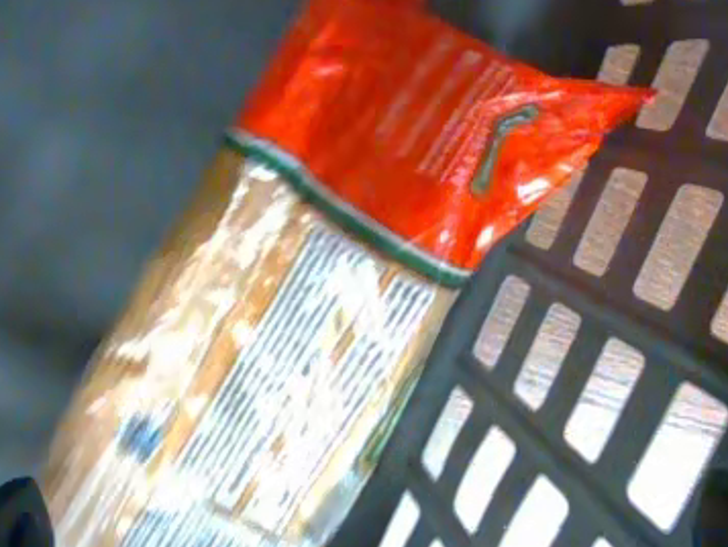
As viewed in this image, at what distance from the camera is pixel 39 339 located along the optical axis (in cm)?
19.4

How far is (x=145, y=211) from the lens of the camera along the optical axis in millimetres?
189

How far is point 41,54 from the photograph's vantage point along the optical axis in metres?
0.174

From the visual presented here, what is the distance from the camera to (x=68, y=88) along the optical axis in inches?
6.99

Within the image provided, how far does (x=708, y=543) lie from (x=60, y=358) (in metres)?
0.174

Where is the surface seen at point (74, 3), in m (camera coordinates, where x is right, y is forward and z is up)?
(-0.075, 0.172, 0.070)

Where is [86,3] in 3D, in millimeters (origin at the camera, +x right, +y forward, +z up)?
(-72, 173, 70)

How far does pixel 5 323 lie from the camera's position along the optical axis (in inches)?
7.52

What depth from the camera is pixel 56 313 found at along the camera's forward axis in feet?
0.632

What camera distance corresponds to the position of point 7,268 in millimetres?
187

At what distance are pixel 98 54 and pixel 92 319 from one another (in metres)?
0.074

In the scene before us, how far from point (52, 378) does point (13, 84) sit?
0.084 meters

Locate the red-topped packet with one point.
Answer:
(315, 317)

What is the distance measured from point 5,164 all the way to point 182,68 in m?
0.054

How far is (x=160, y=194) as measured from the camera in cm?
18.8
